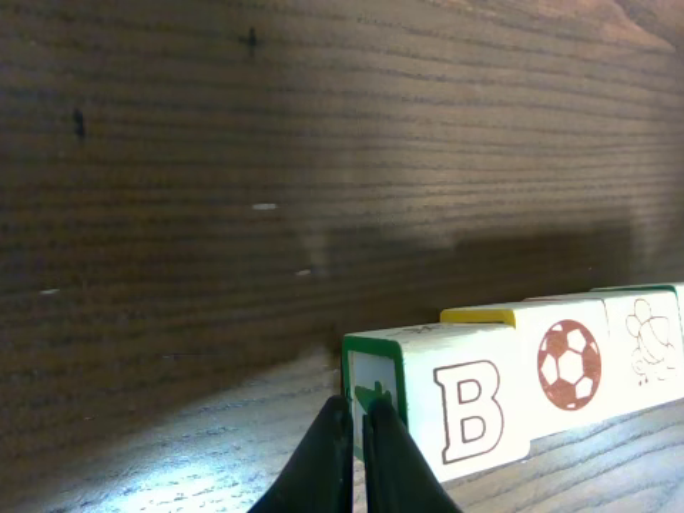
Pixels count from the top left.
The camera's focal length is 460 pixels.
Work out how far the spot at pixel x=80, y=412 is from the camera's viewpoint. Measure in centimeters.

9.2 cm

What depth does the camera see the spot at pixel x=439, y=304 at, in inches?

5.1 in

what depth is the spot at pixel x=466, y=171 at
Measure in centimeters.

13.0 cm

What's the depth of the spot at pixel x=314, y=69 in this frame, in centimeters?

10.7 cm

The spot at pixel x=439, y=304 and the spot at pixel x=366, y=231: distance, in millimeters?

32 mm

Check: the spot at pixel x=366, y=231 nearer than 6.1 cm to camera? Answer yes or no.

no

